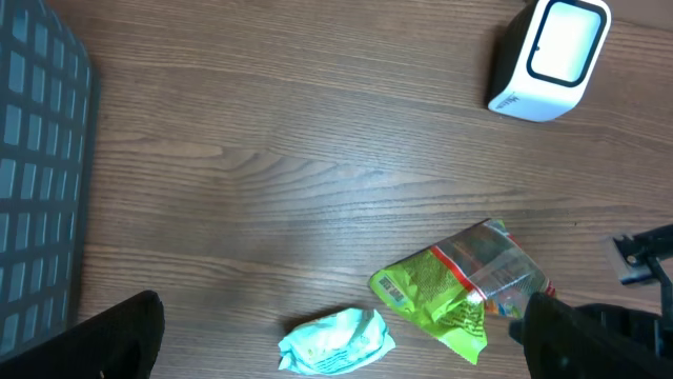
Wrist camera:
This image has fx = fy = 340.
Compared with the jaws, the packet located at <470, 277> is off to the right.
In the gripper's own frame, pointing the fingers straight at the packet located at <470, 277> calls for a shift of 5.9 in right and 7.2 in down.
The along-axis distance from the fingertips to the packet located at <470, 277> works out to 9.1 in.
